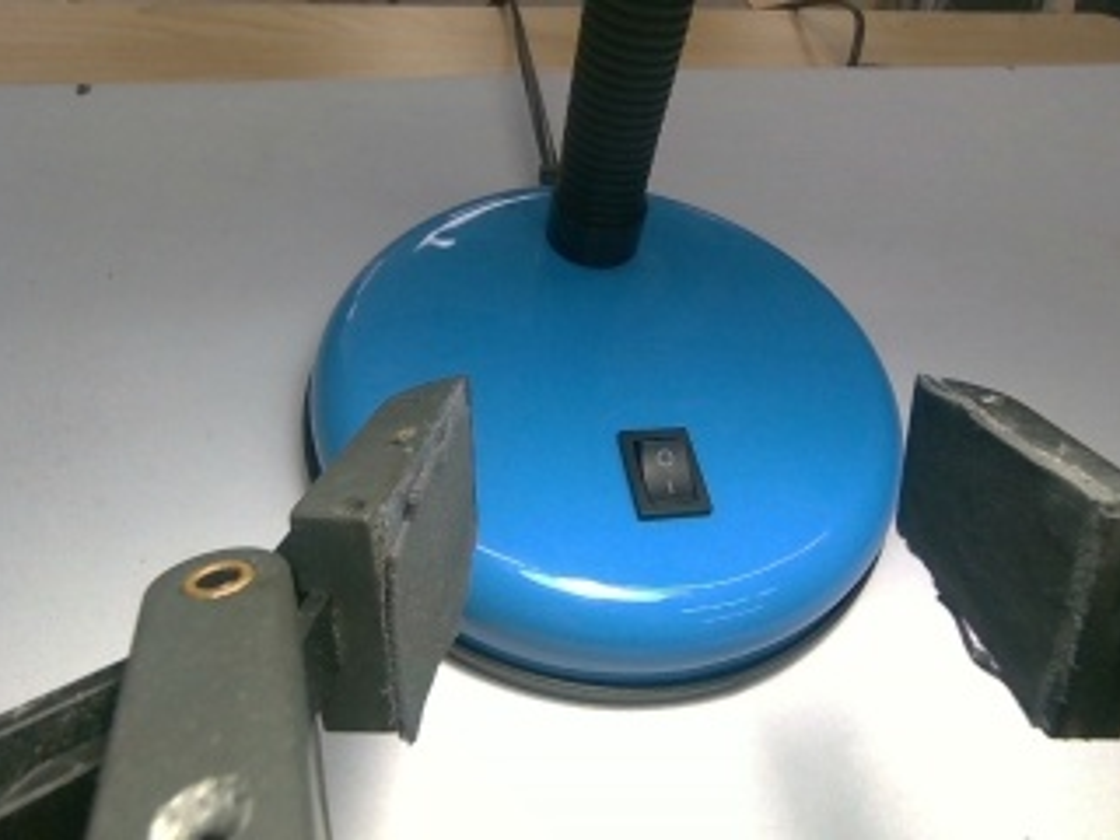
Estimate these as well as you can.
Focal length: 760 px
> 3 cm: is the black rocker switch at (659, 463) wider than that? True or false?
False.
> How far away does the black rocker switch at (659, 463) sit from the point where this was shot, in centimetres? Leave out the unit.
15
